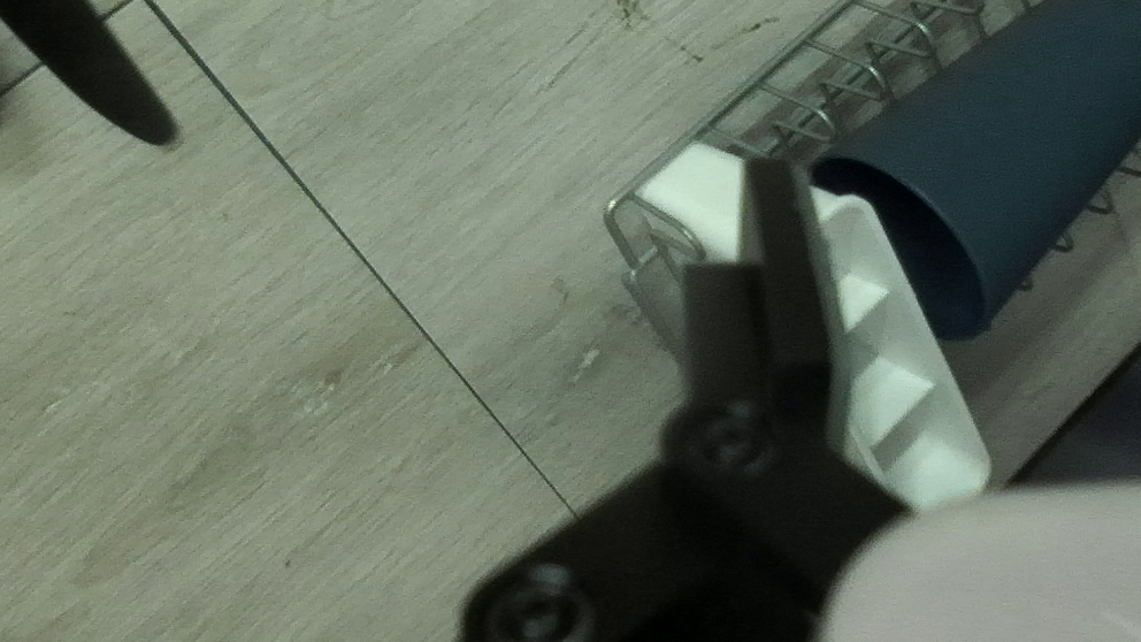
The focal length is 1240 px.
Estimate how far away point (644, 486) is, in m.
0.112
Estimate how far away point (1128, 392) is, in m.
0.706
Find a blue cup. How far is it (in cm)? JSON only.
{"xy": [981, 160], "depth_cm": 44.5}
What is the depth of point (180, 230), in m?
0.389
